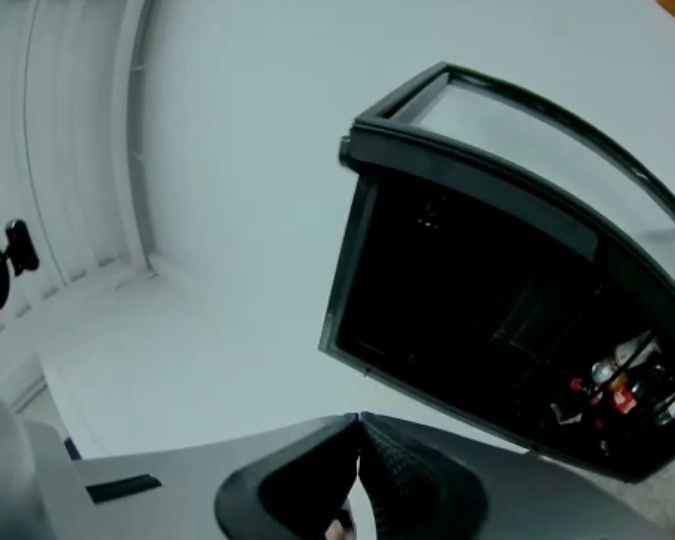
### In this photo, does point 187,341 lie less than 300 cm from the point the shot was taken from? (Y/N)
Y

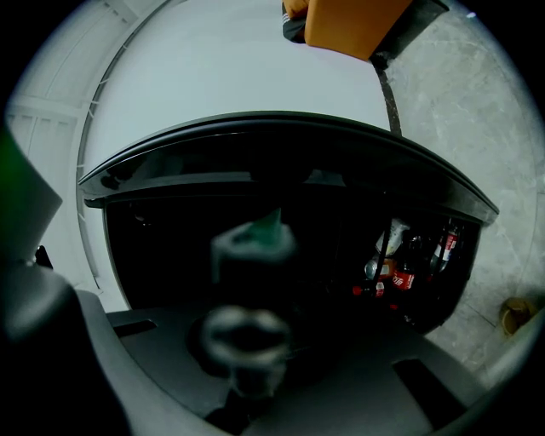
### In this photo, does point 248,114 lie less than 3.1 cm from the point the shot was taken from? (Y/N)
N

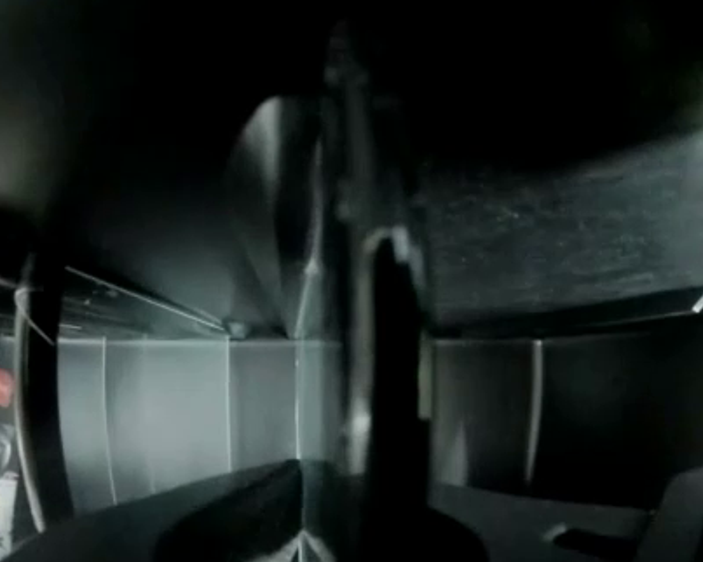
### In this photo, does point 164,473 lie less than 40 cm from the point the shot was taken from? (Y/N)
Y

